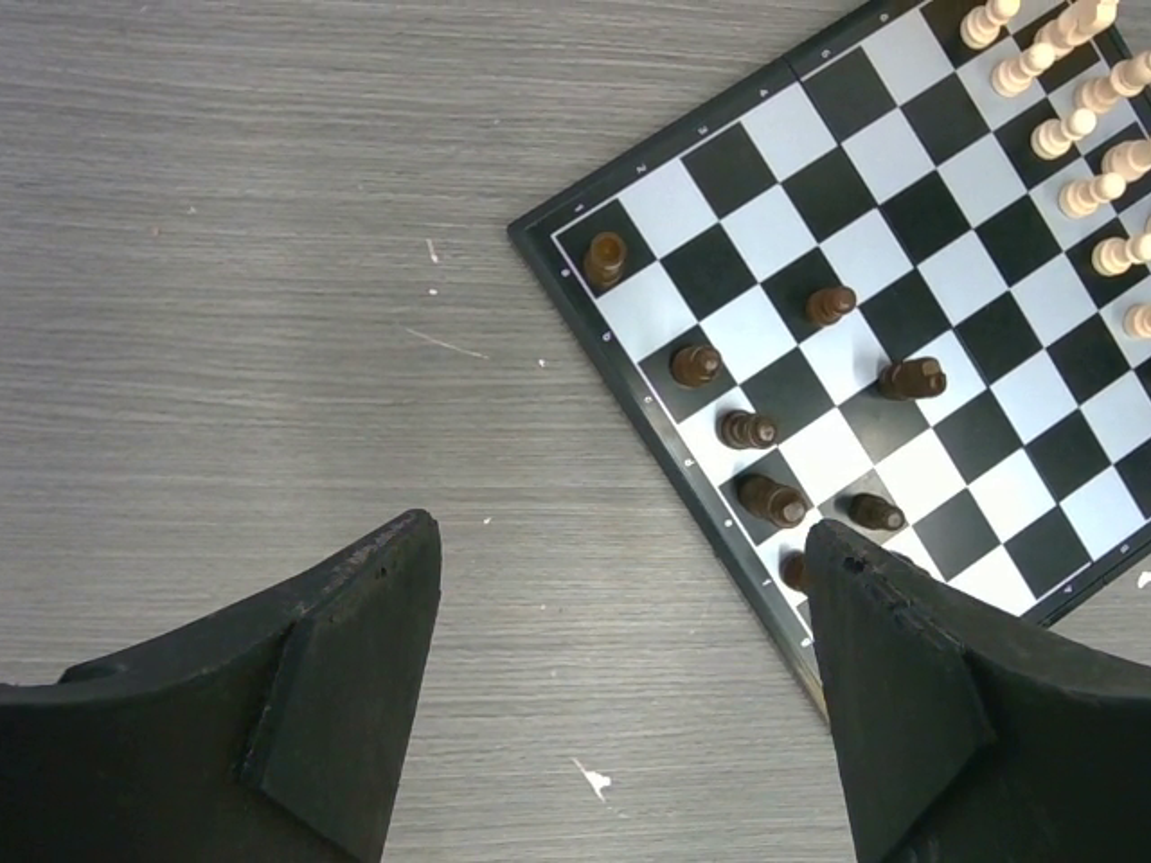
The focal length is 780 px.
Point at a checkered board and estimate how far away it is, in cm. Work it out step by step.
Pixel: (853, 175)
Endpoints: (770, 65), (1096, 589)
Size in the image = √((1096 − 770)² + (589 − 65)²) = 617 px
Real size ≈ 27.7 cm
Depth = focal length × real size / size in the image = 780 × 27.7 / 617 = 35.0 cm
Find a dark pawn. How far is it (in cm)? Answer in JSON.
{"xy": [910, 378], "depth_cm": 31.2}
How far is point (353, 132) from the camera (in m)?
0.331
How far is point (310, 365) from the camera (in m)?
0.331
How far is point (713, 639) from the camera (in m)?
0.352
